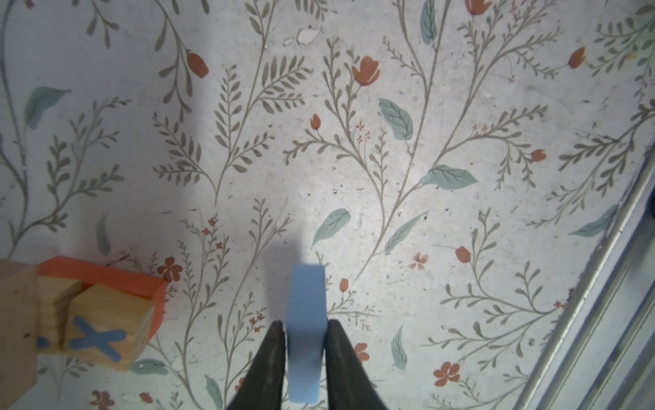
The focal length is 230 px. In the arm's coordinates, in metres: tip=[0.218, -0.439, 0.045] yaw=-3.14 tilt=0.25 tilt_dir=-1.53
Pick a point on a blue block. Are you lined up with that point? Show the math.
Blue block: pixel (308, 372)
Spot straight below the gripper: (306, 335)
Error right in the image ≈ 0.000 m
Error up in the image ≈ -0.013 m
Image right, in the arm's axes = (cos(yaw), sin(yaw)) = (cos(-3.14), sin(-3.14)) = (-1.000, -0.002)
Image up, in the arm's axes = (-sin(yaw), cos(yaw)) = (0.002, -1.000)
Move = error right × image right + error up × image up = 0.000 × (-1.000, -0.002) + (-0.013) × (0.002, -1.000) = (0.000, 0.013) m
New position = tip + move = (0.218, -0.439) + (0.000, 0.013) = (0.218, -0.426) m
Length of the move = √(0.000² + 0.013²) = 0.013 m
Lined up (within 0.02 m)? 0.013 < 0.02, so yes
